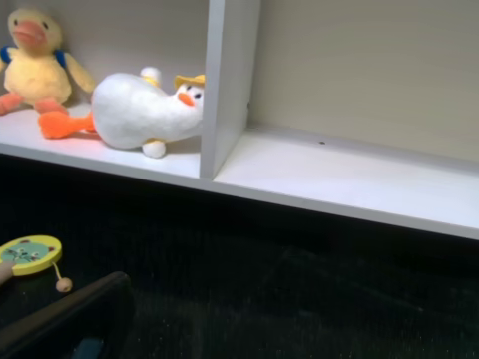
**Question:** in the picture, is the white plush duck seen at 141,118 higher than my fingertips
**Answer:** Yes.

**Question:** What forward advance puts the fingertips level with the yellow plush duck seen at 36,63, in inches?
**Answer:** The axial distance from the jaws to the yellow plush duck seen at 36,63 is 13 inches.

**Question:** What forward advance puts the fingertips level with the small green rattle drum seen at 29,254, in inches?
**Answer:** The axial distance from the jaws to the small green rattle drum seen at 29,254 is 6 inches.

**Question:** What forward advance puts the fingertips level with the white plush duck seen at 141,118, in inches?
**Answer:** The axial distance from the jaws to the white plush duck seen at 141,118 is 9 inches.

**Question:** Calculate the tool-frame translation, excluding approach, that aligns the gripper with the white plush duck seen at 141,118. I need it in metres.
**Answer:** To center the white plush duck seen at 141,118 on the tool axis, the gripper moves 0.15 metres left and 0.02 metres down.

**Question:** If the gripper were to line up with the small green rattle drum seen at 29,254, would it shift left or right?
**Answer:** Aligning the TCP with the small green rattle drum seen at 29,254 requires a shift to the left.

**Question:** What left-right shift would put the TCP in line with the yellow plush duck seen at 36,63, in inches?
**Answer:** I need to move sideways to line up with the yellow plush duck seen at 36,63, and the move is 12 inches left.

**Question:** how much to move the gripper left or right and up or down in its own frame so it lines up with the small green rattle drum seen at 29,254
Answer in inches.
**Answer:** The alignment correction needed for the small green rattle drum seen at 29,254 in the gripper's frame is 9 inches left and 5 inches down.

